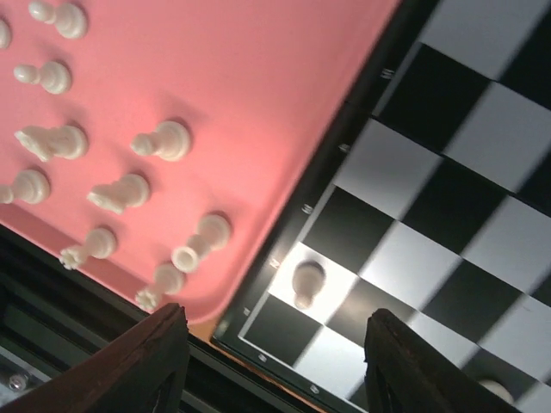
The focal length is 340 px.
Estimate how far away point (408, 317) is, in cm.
15.6
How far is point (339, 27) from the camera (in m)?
0.14
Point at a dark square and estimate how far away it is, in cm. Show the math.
Location: (439, 89)
Opposite edges: (401, 80), (464, 118)
Apparent size = sqrt((464 - 401)^2 + (118 - 80)^2) = 74 px
Actual size: about 2.9 cm
Depth = focal length * actual size / apparent size = 340 * 2.9 / 74 = 13.3 cm
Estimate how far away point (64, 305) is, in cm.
22.1
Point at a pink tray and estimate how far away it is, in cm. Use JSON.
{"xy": [256, 73], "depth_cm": 15.4}
